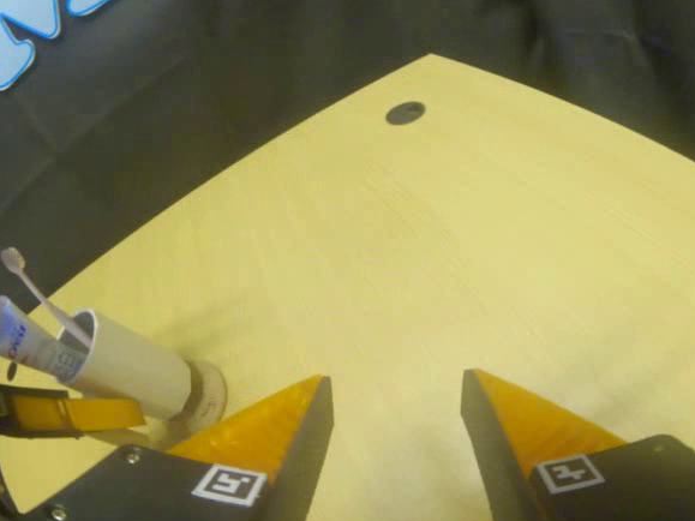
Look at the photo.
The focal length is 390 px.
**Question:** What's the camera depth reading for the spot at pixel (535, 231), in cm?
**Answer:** 29.0

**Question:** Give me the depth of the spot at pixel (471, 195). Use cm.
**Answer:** 34.5

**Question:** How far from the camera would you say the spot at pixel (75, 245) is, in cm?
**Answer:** 63.1

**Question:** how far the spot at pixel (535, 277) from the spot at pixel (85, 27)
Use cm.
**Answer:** 70.2

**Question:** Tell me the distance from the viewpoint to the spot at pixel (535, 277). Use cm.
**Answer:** 26.6

